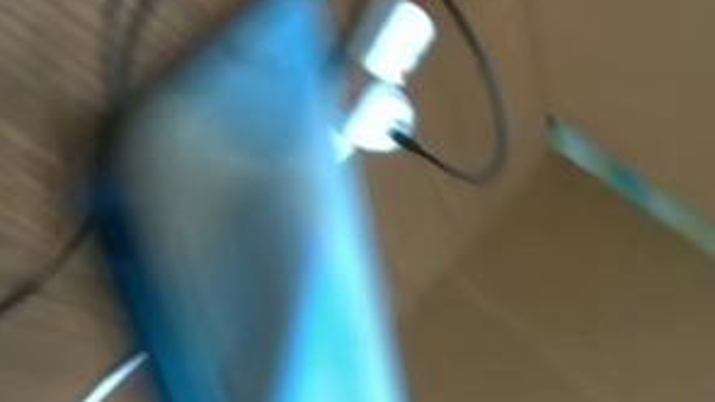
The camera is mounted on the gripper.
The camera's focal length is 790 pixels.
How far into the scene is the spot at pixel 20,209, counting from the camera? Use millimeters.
451 mm
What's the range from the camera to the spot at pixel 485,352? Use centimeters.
96.5 cm
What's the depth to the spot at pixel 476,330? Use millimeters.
979 mm
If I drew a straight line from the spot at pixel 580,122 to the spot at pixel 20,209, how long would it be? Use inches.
25.9 in
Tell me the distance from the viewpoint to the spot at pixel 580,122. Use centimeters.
92.2 cm
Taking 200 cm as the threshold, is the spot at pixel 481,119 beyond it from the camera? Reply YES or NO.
NO
